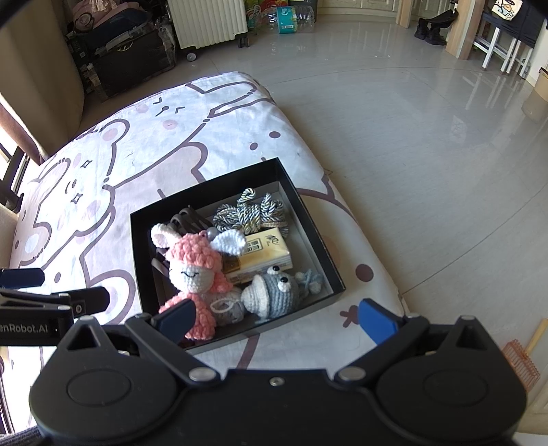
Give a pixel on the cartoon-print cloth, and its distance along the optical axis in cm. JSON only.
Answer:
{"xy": [102, 164], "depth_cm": 41.5}

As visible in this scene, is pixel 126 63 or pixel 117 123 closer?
pixel 117 123

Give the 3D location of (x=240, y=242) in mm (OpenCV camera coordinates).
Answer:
(-36, 5, 236)

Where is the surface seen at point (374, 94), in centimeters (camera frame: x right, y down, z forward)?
(33.1, -49.3, 73.4)

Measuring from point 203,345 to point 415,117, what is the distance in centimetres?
85.1

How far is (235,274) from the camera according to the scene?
0.258 metres

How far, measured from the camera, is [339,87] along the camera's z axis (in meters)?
0.756

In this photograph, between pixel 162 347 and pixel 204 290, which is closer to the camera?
pixel 162 347

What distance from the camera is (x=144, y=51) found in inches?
30.99

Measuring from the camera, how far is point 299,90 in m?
0.754

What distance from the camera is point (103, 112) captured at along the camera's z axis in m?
0.835

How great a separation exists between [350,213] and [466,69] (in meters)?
1.524

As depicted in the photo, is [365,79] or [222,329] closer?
[222,329]

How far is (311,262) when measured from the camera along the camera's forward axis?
29.6cm

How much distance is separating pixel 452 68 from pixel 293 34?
899 millimetres

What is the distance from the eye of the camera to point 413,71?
0.844 metres

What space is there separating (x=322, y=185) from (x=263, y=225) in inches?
4.82

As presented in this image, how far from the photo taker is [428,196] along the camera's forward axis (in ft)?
1.754
